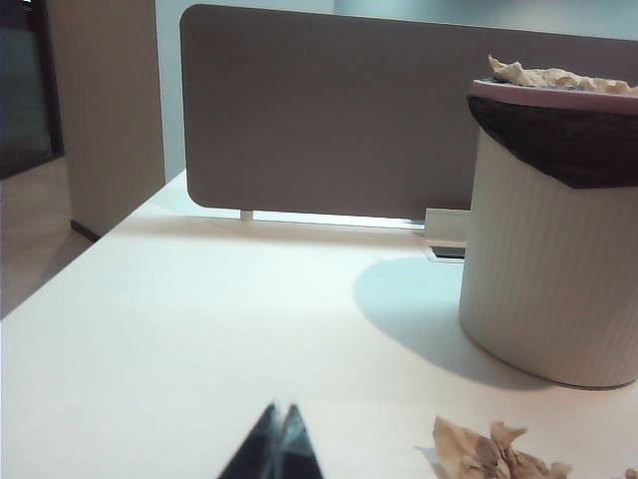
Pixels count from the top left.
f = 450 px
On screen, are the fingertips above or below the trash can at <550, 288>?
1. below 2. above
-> 1
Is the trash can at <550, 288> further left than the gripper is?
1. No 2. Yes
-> 1
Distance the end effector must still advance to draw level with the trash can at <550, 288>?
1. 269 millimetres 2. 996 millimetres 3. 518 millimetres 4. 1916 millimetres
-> 1
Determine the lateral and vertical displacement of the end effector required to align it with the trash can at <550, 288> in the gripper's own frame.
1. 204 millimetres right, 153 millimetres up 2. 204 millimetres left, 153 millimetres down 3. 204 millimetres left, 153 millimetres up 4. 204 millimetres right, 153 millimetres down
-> 4
